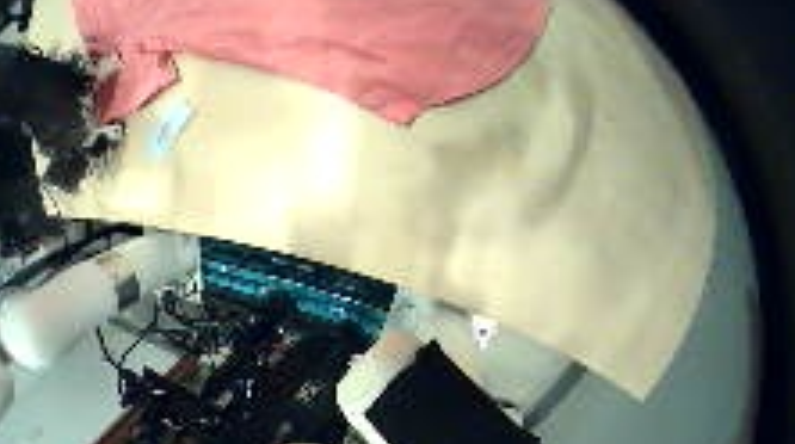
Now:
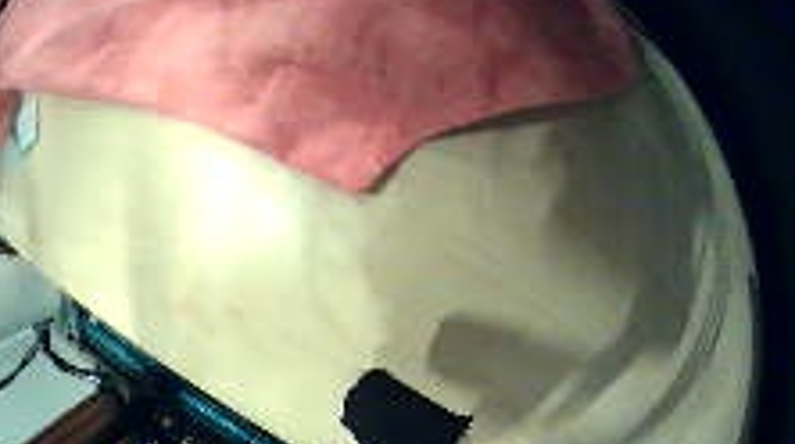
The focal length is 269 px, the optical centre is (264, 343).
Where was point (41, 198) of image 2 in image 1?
[205, 179]
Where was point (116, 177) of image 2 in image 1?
[288, 162]
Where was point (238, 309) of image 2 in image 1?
[362, 215]
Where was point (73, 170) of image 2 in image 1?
[247, 159]
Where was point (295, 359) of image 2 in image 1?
[390, 232]
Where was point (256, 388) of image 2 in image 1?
[372, 253]
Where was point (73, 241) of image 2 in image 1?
[244, 201]
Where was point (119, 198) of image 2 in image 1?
[291, 173]
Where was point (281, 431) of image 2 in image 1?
[386, 276]
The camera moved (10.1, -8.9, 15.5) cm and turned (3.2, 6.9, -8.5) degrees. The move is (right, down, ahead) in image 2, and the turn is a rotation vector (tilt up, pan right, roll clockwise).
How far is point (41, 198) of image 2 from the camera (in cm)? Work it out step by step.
Match in image 1: (205, 179)
Lens distortion: too large to triangulate
Estimated depth ≈ 16.3 cm
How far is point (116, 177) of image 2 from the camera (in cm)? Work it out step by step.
Match in image 1: (288, 162)
Lens distortion: too large to triangulate
Estimated depth ≈ 11.7 cm
